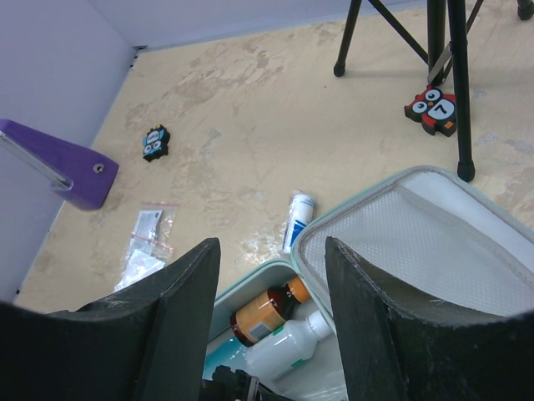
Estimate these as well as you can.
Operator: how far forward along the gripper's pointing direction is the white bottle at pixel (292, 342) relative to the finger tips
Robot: Approx. 29mm.
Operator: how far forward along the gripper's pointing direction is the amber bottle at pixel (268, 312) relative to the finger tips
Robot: Approx. 64mm.
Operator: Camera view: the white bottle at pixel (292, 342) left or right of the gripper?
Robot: I'd say right.
